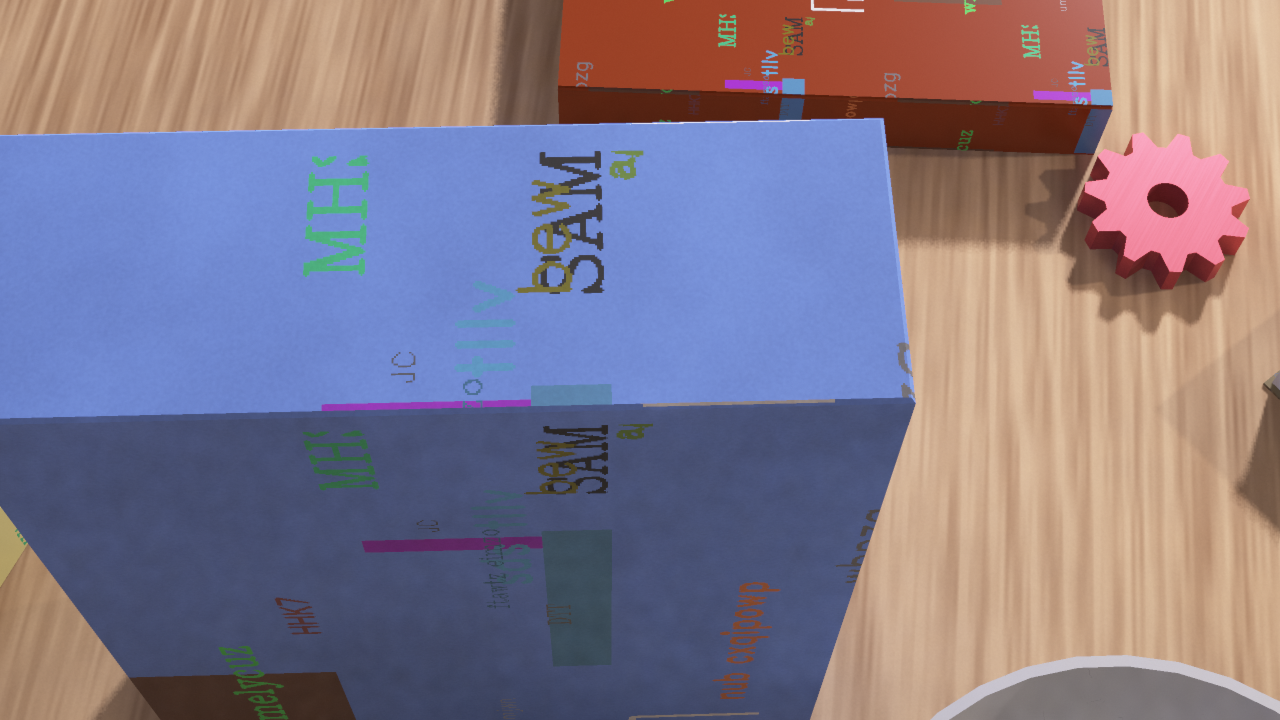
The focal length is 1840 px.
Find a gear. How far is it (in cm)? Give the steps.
Pixel: (1154, 233)
Opposite edges: (1091, 172), (1236, 251)
Size in the image = √((1236 − 1091)² + (251 − 172)²) = 165 px
Actual size ≈ 5.2 cm
Distance from the camera = focal length × actual size / size in the image = 1840 × 5.2 / 165 = 58.0 cm
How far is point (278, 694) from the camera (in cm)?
44.8
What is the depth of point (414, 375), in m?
0.32
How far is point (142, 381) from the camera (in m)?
0.31
